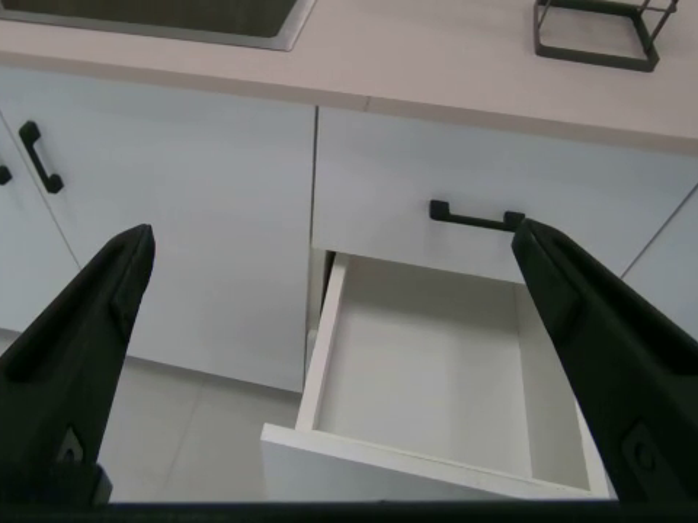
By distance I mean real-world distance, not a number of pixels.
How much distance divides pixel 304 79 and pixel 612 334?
42.9 cm

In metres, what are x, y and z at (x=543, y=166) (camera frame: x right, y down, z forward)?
(0.194, -0.096, 0.499)

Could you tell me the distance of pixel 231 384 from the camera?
1039mm

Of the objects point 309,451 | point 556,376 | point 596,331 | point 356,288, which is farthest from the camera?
point 356,288

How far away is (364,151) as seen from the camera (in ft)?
1.69

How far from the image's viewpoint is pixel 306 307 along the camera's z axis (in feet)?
2.41

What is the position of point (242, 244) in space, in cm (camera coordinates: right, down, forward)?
(-15.0, -2.3, 65.3)

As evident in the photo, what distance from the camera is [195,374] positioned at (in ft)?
3.43

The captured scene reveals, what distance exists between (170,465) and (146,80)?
770mm

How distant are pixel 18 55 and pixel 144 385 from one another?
29.45 inches

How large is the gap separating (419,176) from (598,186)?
0.587ft

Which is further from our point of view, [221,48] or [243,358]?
[243,358]

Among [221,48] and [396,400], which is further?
[396,400]

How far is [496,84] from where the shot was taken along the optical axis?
0.48 meters

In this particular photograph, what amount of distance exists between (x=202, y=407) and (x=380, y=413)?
19.48 inches

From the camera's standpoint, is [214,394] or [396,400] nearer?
[396,400]

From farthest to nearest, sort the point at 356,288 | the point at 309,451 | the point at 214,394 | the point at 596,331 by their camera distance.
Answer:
1. the point at 214,394
2. the point at 356,288
3. the point at 309,451
4. the point at 596,331

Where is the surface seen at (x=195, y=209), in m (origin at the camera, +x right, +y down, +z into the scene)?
(-0.204, -0.069, 0.617)

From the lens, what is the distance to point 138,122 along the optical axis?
527 millimetres

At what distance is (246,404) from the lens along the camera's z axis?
1014 mm

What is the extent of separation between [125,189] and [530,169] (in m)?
0.49

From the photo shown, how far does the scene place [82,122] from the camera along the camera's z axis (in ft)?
1.77

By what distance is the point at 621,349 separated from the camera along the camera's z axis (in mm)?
92
